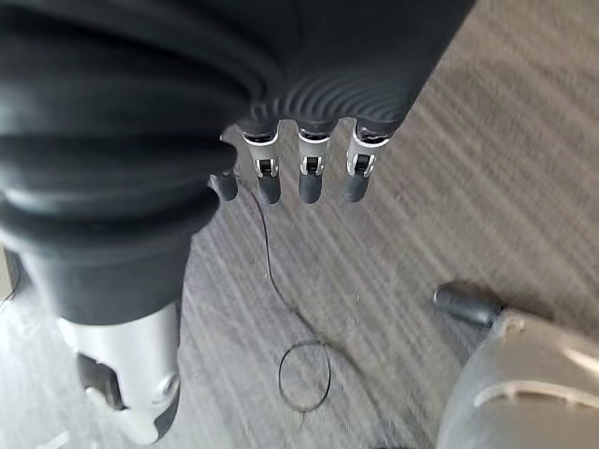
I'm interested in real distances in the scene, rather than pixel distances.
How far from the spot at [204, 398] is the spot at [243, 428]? Close to 12.3 cm.
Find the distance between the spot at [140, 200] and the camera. It's 6.0 cm away.
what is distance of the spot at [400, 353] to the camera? I'd say 56.7 cm.
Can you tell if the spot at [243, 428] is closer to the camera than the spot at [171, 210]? No.
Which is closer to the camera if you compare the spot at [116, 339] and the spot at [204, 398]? The spot at [116, 339].
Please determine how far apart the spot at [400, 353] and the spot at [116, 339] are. It's about 58.0 cm.
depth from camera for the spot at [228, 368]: The spot at [228, 368] sits about 70.3 cm away.
